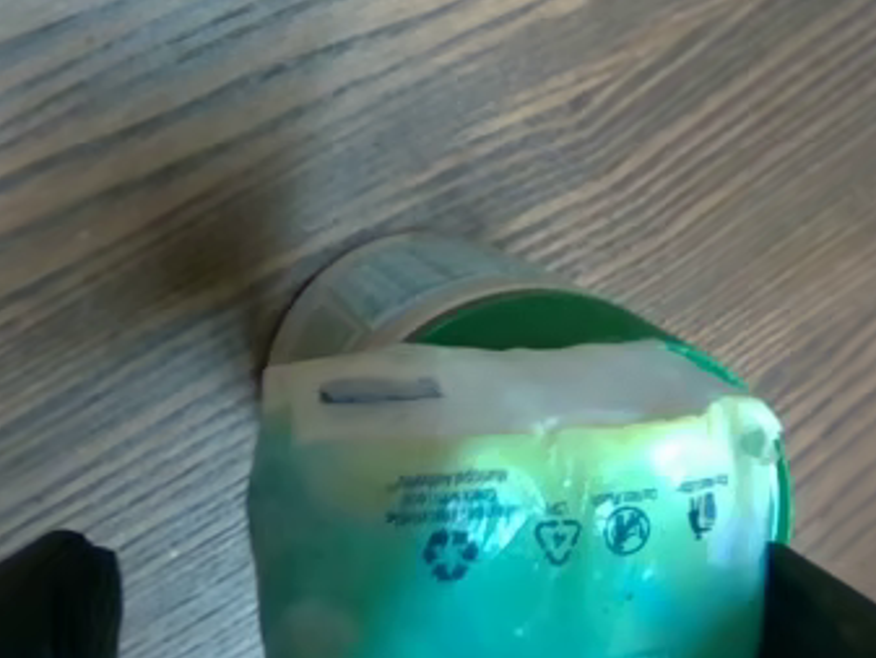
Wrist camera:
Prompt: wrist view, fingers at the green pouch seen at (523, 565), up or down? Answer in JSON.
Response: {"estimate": "up"}

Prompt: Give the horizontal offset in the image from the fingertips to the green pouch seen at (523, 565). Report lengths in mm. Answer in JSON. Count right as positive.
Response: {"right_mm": 10}

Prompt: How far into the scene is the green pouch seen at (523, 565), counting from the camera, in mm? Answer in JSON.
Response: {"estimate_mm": 74}

